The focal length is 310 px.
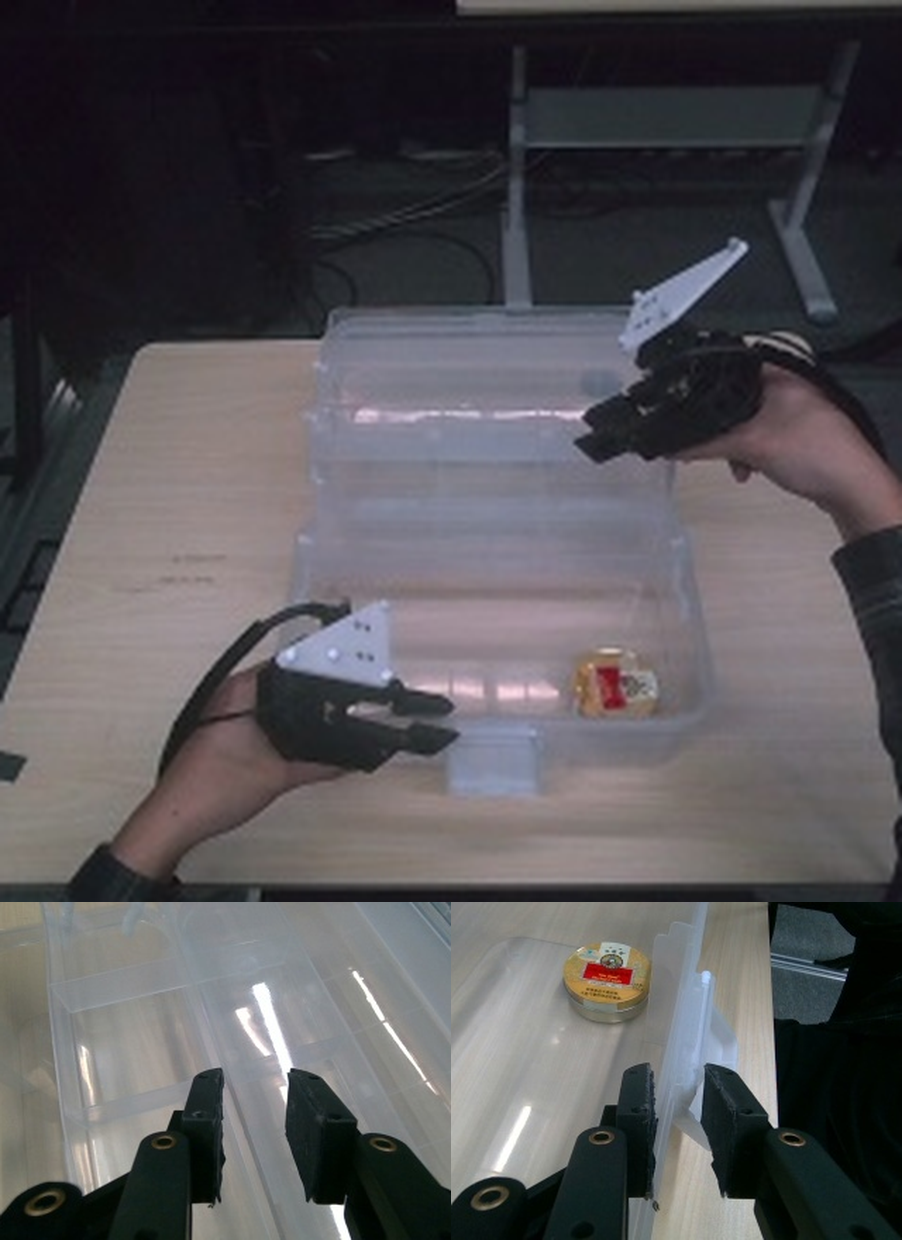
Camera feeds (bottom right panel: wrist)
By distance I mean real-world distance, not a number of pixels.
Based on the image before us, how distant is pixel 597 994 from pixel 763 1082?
140 millimetres

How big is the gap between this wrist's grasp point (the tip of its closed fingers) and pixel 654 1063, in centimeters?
11.7

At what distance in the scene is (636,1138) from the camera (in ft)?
0.249

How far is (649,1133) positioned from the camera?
0.077 m

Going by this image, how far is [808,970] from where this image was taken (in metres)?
1.318

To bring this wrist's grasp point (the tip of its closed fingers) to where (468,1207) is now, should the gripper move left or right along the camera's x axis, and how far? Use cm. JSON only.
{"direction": "left", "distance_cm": 3.7}

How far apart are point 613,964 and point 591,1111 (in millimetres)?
117

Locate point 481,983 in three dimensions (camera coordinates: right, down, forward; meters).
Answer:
(-0.164, -0.074, 0.243)

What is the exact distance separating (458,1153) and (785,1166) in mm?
190

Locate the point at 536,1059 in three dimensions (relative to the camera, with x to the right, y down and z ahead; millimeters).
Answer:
(-102, -9, 215)

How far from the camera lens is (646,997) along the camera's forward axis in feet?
0.791

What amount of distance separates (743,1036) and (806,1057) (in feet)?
0.415

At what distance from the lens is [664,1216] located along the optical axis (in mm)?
176

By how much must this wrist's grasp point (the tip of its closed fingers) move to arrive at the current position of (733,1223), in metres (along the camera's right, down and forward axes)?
(0.033, 0.081, 0.066)

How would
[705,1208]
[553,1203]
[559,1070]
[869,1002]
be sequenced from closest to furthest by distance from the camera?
[553,1203], [705,1208], [559,1070], [869,1002]

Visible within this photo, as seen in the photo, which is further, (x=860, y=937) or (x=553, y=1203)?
(x=860, y=937)

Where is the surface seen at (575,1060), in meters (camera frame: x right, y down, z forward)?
(-0.074, -0.008, 0.219)

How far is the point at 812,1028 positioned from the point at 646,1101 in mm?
364

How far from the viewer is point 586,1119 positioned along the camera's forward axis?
0.648 feet

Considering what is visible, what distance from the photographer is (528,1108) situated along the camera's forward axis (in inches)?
7.67

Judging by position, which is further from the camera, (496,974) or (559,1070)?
(496,974)

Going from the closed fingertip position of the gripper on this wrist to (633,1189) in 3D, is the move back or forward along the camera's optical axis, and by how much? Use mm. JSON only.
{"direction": "back", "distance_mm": 35}

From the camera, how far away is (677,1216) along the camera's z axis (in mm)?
177

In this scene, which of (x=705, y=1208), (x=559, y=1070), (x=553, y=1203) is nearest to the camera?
(x=553, y=1203)

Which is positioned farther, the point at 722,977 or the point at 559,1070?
the point at 722,977

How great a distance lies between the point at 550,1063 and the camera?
0.705 feet

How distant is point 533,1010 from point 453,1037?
61 millimetres
